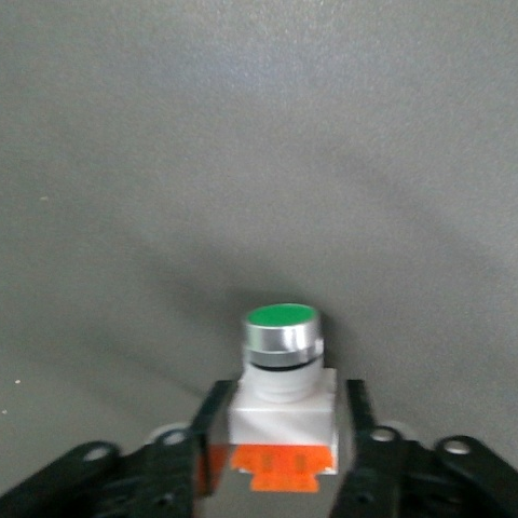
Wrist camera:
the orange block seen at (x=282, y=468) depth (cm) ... 14
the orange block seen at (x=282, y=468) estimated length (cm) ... 3
